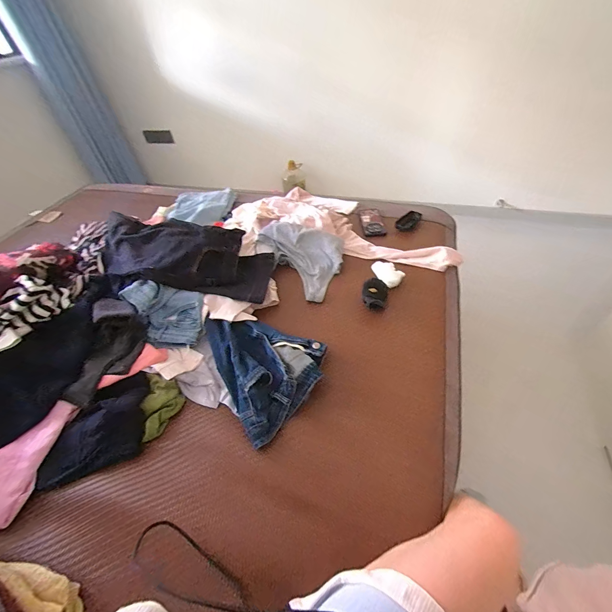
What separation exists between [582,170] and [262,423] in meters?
2.26

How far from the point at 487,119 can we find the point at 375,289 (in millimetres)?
1802

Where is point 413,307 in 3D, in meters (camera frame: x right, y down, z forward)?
(0.279, 0.004, 0.773)

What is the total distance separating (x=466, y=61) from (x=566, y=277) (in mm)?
1452

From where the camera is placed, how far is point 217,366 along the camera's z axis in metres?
0.67

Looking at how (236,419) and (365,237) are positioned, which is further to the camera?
(365,237)

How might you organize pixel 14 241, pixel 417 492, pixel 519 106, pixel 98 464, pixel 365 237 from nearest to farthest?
pixel 417 492, pixel 98 464, pixel 365 237, pixel 14 241, pixel 519 106

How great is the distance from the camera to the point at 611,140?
157.8cm

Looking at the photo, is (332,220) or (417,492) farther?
(332,220)

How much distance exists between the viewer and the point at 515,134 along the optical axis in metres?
1.82

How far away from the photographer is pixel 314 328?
76.6cm

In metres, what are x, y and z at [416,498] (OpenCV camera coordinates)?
(0.189, 0.331, 0.512)

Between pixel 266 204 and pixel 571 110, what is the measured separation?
179.5cm

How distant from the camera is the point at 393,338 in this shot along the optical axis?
0.73m

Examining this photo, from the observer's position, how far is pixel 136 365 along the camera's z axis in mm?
665

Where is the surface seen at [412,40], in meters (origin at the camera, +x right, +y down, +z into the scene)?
(0.618, -1.549, 1.738)

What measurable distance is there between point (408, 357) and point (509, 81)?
1.93 meters

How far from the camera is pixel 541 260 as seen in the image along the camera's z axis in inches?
79.57

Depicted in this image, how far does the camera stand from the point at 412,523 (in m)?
0.50

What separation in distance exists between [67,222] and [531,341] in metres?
2.85

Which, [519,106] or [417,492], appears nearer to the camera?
[417,492]

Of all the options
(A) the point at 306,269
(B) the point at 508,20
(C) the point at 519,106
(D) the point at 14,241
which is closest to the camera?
(A) the point at 306,269

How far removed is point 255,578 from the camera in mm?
467
